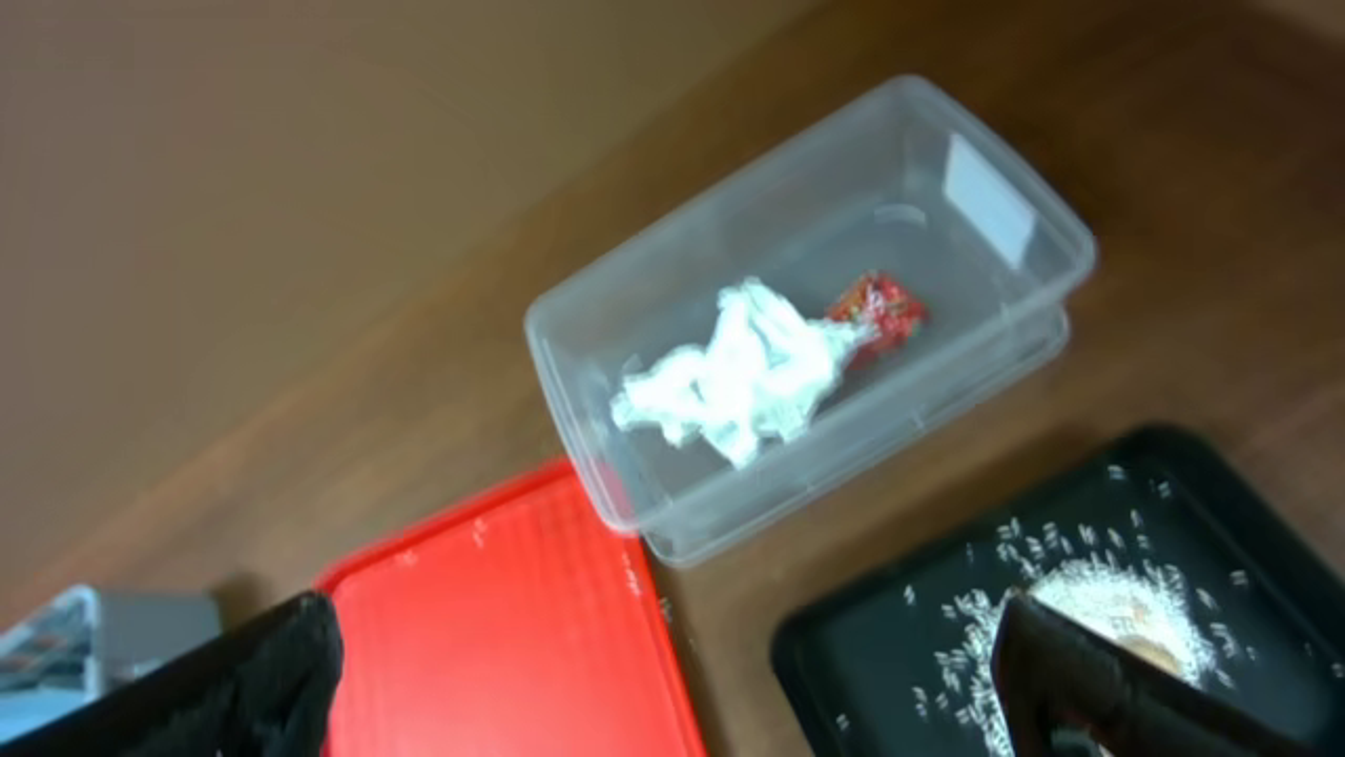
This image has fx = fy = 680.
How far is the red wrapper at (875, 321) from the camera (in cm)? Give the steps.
Real size ≈ 5.4 cm
Opposite edges: (848, 291), (899, 347)
Size in pixels = √((899 − 848)² + (347 − 291)²) = 76 px
Distance from the camera = focal length × real size / size in pixels = 680 × 5.4 / 76 = 48.3 cm
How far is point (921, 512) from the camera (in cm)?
44.0
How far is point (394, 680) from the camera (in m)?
0.519
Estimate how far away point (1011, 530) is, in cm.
41.4
